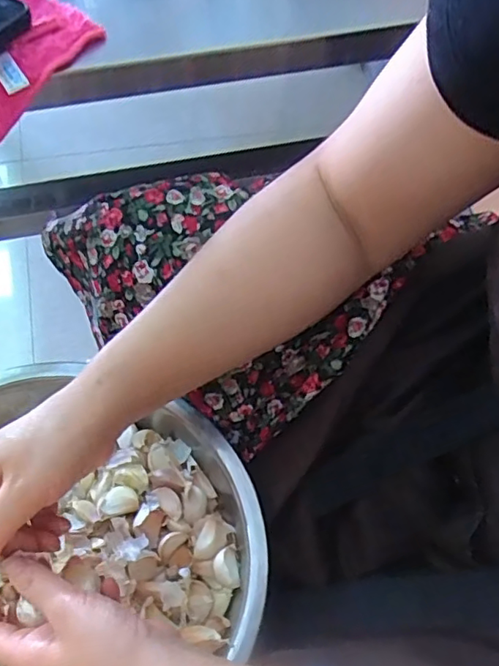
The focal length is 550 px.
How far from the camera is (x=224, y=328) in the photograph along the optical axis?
1.124 feet

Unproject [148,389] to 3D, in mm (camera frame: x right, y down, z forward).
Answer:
(-63, 37, 328)

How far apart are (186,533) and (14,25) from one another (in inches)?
14.03

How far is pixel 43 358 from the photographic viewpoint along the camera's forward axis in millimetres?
908

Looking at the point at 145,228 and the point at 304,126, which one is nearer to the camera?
the point at 145,228

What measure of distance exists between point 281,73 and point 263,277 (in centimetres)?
18.5

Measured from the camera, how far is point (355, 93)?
1.655 feet

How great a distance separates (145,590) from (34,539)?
0.088 metres

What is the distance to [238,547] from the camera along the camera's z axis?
384mm

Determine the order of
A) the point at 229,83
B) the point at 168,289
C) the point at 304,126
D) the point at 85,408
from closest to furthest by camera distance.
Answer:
the point at 85,408 → the point at 168,289 → the point at 229,83 → the point at 304,126

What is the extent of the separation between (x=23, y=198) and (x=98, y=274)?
0.149 meters

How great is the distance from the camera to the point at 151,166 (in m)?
0.545

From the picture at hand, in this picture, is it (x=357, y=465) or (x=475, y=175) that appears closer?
(x=475, y=175)

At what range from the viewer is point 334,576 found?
1.236 feet

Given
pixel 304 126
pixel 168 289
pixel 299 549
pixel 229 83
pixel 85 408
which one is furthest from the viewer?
pixel 304 126

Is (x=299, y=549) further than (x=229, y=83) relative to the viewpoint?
No

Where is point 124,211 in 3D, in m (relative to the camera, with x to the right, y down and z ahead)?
(-0.091, -0.081, 0.402)

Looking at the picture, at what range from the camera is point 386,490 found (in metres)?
0.388

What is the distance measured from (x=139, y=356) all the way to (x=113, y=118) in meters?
0.217

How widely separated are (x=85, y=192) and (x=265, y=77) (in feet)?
0.652

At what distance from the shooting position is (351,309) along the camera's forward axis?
40.1 cm

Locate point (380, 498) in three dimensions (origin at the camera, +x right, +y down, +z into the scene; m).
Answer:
(0.092, 0.121, 0.388)

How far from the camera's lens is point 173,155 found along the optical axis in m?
0.536
